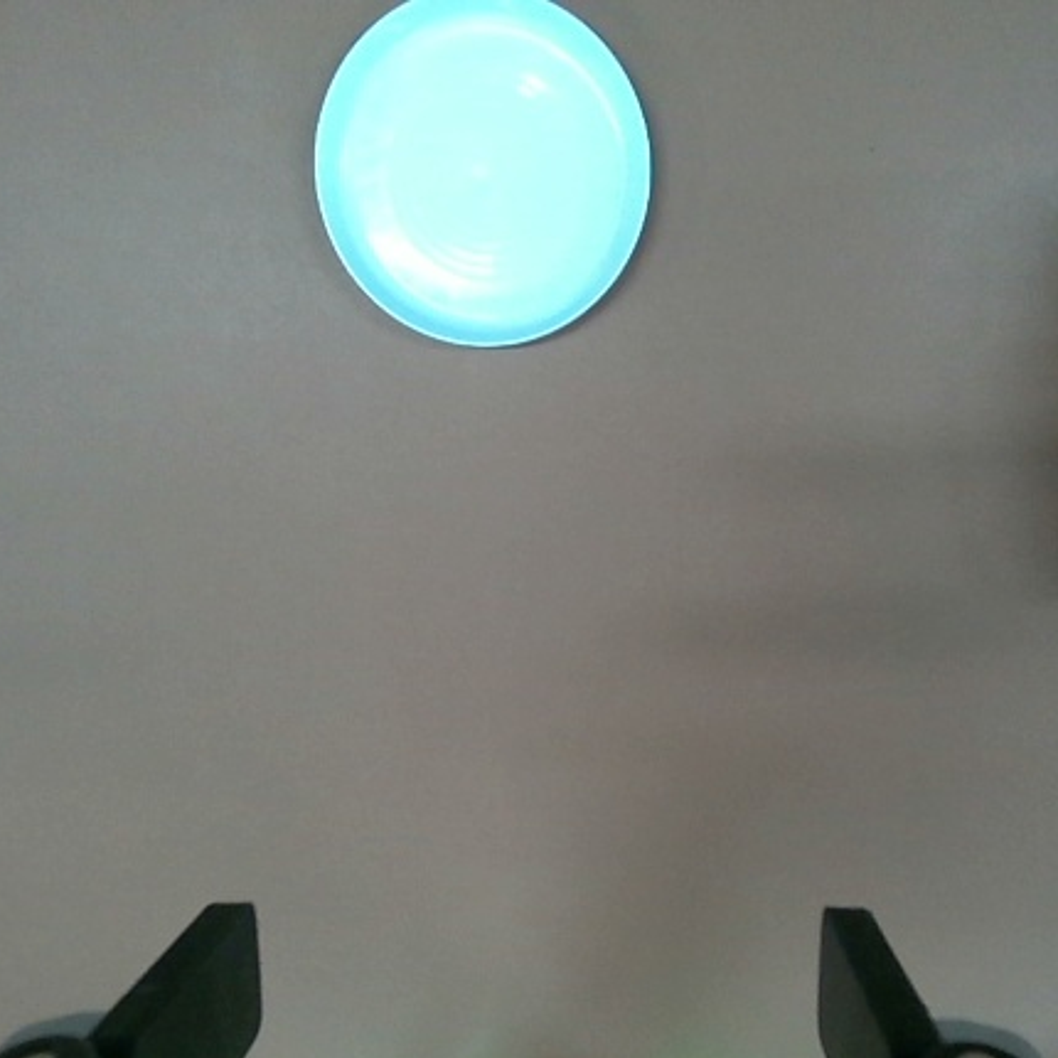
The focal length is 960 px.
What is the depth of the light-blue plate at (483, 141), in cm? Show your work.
Actual span ≈ 18.7 cm
Opposite edges: (316, 173), (650, 173)
Span in pixels = 650 - 316 = 334 px
Depth = focal length · actual span / span in pixels = 960 · 18.7 / 334 = 53.7 cm
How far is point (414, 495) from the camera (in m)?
0.589
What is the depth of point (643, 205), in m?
0.532
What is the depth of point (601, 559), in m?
0.599
